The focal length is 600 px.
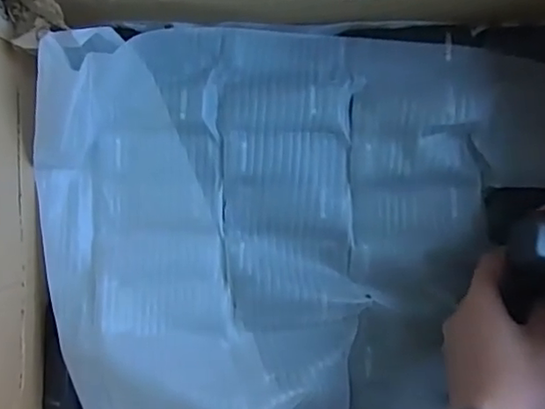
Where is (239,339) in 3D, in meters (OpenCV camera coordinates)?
(-0.030, 0.115, 0.517)

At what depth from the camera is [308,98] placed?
521 millimetres

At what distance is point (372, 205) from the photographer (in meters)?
0.533

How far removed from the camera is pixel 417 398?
0.538 meters

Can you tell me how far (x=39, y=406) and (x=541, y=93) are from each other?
19.77 inches

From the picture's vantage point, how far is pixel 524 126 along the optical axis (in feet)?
1.722

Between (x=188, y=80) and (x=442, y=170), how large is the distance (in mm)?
222

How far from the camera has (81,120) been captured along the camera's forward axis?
466mm

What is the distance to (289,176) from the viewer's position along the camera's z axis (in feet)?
1.725

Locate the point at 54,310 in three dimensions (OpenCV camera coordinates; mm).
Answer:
(-186, 91, 488)

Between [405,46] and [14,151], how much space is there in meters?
0.337

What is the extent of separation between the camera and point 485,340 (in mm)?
444

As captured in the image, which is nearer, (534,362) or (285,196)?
(534,362)

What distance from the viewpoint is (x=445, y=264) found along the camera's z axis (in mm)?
523

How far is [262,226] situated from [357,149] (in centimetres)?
10.3

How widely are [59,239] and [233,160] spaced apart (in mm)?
166

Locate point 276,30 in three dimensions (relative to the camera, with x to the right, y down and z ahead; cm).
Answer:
(0.2, -14.9, 51.9)

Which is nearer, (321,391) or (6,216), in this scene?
(6,216)

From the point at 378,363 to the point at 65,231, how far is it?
29.2 centimetres

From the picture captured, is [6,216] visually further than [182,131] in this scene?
No

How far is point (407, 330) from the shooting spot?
0.530 m
